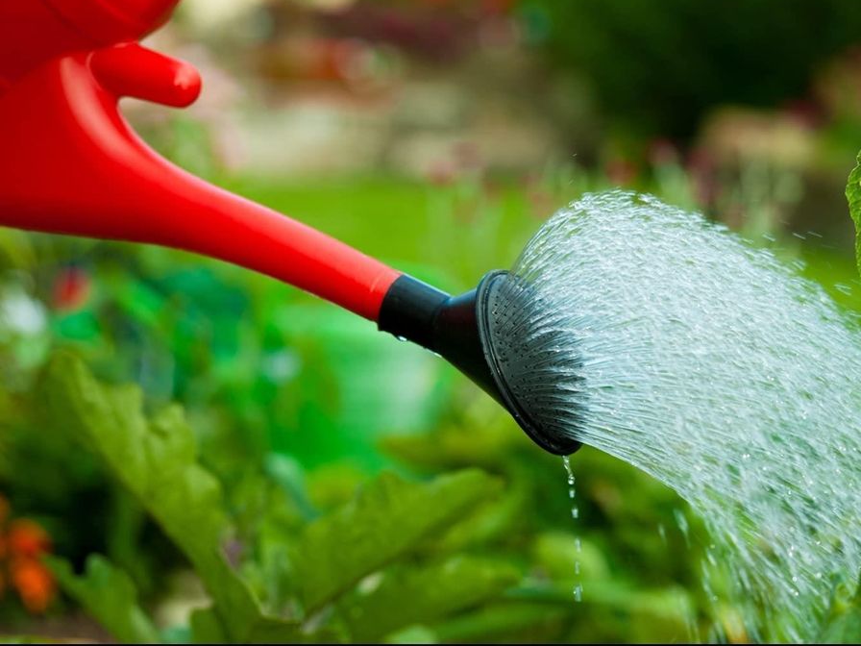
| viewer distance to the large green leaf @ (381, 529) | 44.3 inches |
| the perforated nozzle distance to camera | 34.3 inches |
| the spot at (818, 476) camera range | 36.3 inches |
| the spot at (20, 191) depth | 34.8 inches |
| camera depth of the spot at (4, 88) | 34.3 inches |
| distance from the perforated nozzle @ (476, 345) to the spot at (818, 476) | 7.1 inches |
